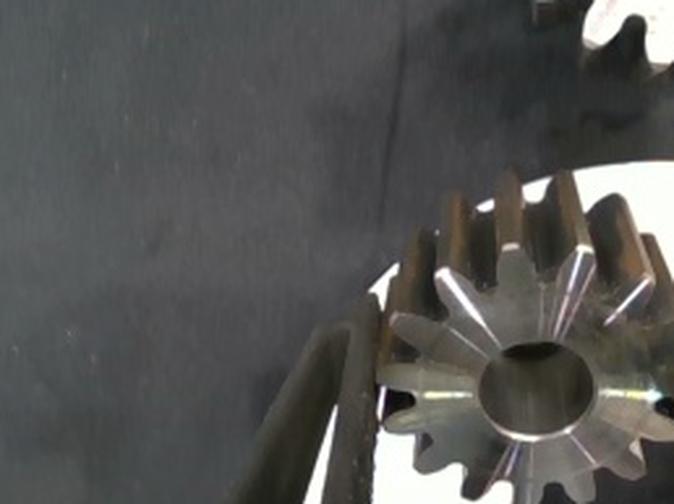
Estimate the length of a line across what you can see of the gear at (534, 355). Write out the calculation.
Real span ~ 4.4 cm
Endpoints: (517, 177), (547, 484)
Apparent span = sqrt((547 - 517)**2 + (484 - 177)**2) = 308 px
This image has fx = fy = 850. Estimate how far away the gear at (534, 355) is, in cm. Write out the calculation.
Depth = focal length * real span / apparent span = 850 * 4.4 / 308 = 12.1 cm
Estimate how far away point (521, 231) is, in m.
0.112
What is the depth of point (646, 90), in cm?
14.9
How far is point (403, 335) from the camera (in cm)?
11.0
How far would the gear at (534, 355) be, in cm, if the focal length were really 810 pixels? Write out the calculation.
Depth = focal length * real span / apparent span = 810 * 4.4 / 308 = 11.6 cm
